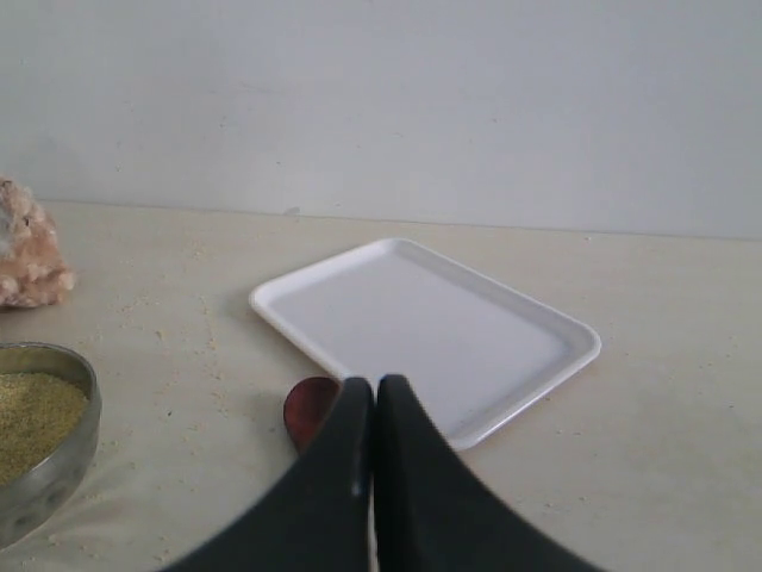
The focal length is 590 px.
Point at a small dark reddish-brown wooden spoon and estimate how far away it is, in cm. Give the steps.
Location: (311, 399)
Edges: (290, 436), (322, 376)
Apparent size = sqrt((322 - 290)^2 + (436 - 376)^2) = 68 px
Physical size: about 4.6 cm
Distance = focal length * physical size / apparent size = 590 * 4.6 / 68 = 39.9 cm
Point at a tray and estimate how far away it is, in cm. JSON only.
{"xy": [387, 306], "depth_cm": 52.9}
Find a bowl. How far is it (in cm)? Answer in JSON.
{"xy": [30, 499], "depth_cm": 29.8}
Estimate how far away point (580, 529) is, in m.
0.330
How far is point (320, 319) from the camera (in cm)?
51.0
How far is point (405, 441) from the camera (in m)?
0.089
